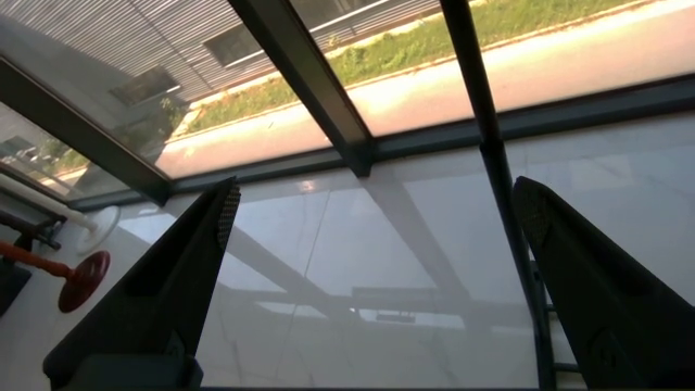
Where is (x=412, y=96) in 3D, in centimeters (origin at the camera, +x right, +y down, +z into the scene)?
(22.7, -32.8, 116.7)

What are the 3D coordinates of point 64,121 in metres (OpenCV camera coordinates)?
(-1.113, -0.297, 1.413)

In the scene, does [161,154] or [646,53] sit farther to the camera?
[161,154]

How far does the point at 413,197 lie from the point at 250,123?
0.756 meters

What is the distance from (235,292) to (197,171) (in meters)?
0.748

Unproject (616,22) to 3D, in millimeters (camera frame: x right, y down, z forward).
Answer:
(670, -425, 866)

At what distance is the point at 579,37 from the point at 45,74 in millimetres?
1846

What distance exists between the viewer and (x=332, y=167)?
1.314 meters

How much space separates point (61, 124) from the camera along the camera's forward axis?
140.6 cm

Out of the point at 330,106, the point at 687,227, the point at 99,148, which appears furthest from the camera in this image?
the point at 99,148

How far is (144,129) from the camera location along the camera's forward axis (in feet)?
5.358

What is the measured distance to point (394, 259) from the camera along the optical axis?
1.007m

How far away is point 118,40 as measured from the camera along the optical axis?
1.230 meters

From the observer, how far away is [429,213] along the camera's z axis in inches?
40.59

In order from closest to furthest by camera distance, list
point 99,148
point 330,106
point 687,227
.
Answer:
1. point 687,227
2. point 330,106
3. point 99,148

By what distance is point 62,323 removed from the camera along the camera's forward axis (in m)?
1.626

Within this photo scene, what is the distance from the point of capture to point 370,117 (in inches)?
48.42

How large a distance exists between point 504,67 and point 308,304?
0.896 metres

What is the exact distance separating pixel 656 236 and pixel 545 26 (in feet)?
1.859

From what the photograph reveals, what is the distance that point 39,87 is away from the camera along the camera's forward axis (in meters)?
1.347

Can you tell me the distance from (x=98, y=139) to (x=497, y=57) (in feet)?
5.189

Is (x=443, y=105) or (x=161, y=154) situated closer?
(x=443, y=105)
